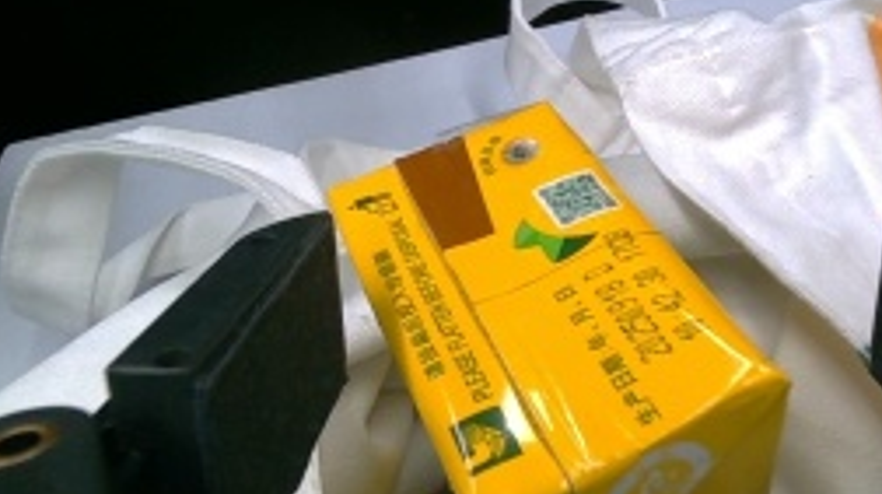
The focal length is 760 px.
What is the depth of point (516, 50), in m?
0.272
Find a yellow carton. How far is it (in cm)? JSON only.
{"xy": [600, 394], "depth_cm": 8.7}
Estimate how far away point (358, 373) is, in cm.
16.9
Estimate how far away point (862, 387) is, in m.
0.139
